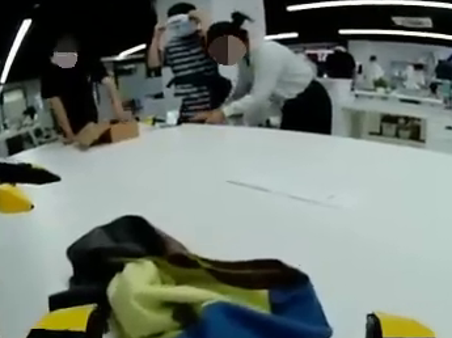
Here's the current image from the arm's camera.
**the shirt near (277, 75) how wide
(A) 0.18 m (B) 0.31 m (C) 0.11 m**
B

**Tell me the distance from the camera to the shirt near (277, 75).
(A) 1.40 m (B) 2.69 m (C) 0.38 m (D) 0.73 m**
A

